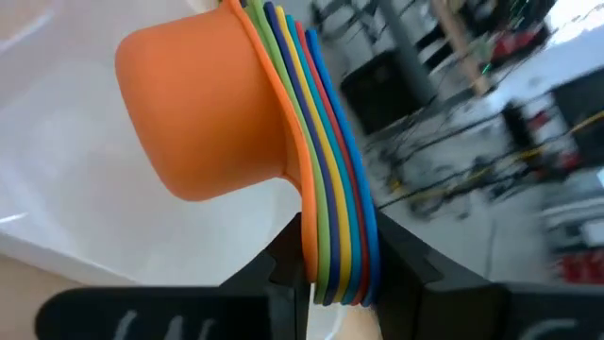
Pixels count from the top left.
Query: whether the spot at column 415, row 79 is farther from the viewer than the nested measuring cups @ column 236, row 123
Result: yes
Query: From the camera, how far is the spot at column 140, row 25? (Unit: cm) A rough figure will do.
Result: 23
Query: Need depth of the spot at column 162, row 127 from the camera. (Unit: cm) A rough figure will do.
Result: 10
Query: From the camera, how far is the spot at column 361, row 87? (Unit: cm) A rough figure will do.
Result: 226
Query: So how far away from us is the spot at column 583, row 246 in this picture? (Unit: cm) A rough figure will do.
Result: 430
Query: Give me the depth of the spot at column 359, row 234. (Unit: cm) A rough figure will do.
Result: 8
